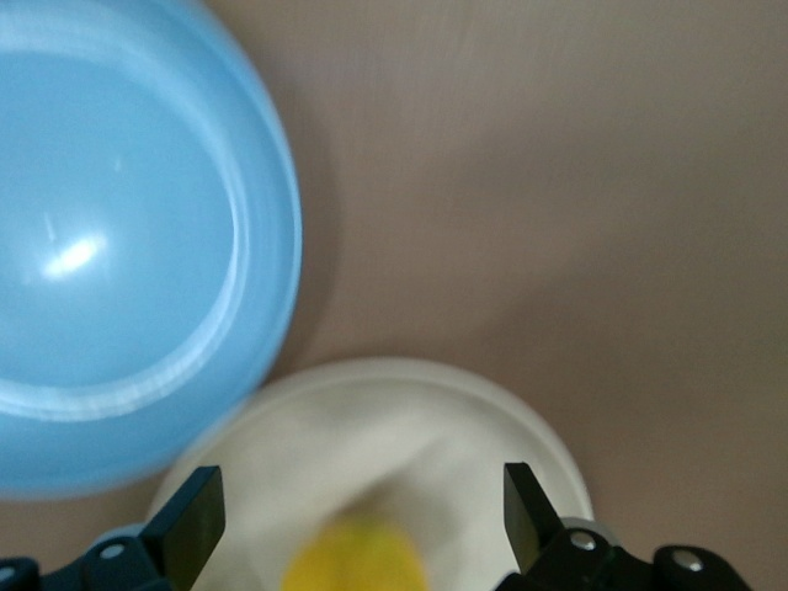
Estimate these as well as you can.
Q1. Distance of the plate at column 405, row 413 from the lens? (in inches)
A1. I'd say 8.2 inches.

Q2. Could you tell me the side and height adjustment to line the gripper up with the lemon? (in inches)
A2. Shift it 0.2 inches left and 2.3 inches down.

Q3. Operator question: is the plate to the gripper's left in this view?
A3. No

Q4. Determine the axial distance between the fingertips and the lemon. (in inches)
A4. 1.3 inches ahead.

